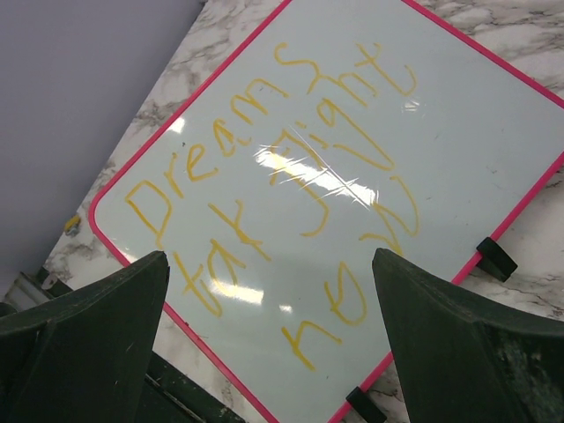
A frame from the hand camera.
To bring the tool in line with the yellow lettering at (159, 233), nudge it left.
The forward offset of the yellow lettering at (159, 233) from the gripper's fingertips along the gripper's pointing direction is 10.0 cm.
The remaining forward travel before the fingers are even with the black clip at (496, 263) is 5.6 cm.
